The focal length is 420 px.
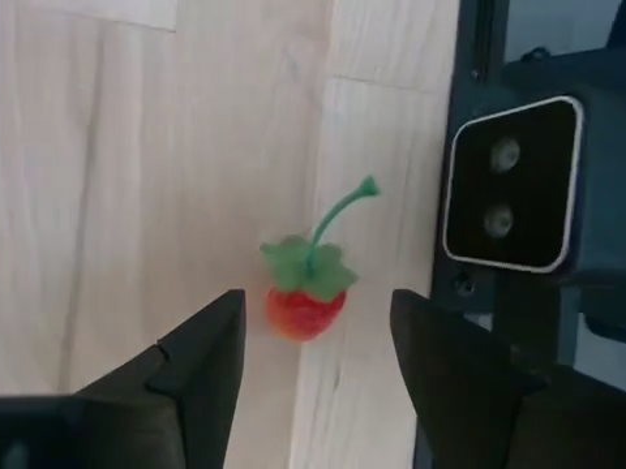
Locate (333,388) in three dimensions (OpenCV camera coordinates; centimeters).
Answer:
(0.6, 5.1, 13.9)

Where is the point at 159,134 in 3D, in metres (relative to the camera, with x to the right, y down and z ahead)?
(-0.046, -0.030, 0.123)

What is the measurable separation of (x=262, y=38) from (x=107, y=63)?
0.05 m

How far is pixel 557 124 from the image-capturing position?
10.5 cm

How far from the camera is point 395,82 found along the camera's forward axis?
0.14 m

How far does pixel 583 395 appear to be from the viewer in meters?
0.06

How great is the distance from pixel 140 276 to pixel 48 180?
1.47 inches

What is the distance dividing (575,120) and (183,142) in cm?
10.2

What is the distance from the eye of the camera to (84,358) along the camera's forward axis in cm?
11.8

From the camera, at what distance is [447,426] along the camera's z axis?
0.259 feet

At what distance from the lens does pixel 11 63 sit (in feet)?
0.36

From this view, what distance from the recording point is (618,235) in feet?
0.34

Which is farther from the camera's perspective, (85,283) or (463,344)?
(85,283)

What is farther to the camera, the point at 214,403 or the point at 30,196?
the point at 30,196

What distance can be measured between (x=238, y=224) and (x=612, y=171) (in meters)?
0.10

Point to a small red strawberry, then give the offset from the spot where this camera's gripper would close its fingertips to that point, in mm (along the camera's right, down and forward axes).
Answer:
(305, 309), offset (-5, 2, 13)

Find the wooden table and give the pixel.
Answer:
(59, 170)

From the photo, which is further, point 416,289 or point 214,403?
point 416,289

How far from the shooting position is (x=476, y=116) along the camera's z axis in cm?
15.0
